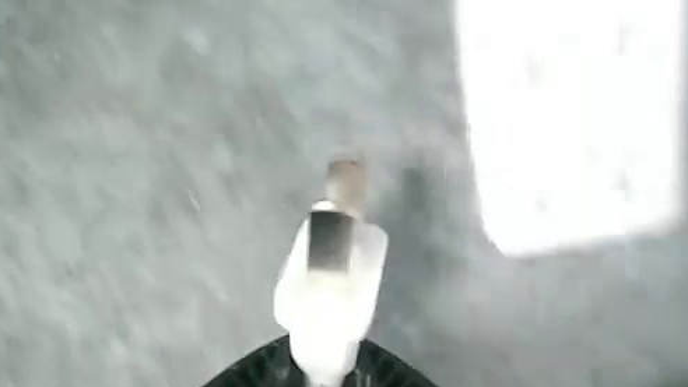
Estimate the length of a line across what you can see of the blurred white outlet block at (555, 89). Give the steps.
Real span: about 3.9 cm
Edges: (462, 89), (687, 89)
Span in pixels = 687 - 462 = 225 px
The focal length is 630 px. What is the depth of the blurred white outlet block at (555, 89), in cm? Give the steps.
Depth = focal length * real span / span in pixels = 630 * 3.9 / 225 = 10.9 cm
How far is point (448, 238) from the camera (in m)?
0.125
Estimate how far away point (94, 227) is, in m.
0.128
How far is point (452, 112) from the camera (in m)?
0.112
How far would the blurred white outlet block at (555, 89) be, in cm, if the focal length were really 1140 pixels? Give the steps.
Depth = focal length * real span / span in pixels = 1140 * 3.9 / 225 = 19.8 cm
